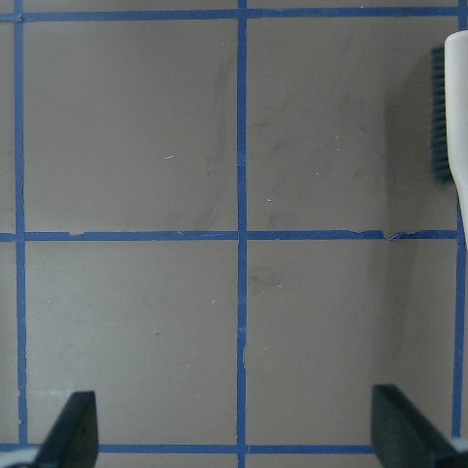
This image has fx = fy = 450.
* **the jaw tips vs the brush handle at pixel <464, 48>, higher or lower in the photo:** Lower.
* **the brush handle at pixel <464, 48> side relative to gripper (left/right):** Right.
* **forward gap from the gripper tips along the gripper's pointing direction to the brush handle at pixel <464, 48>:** 30 centimetres.
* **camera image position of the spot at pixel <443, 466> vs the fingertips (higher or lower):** Lower.
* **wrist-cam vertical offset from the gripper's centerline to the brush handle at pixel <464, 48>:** Up by 21 centimetres.
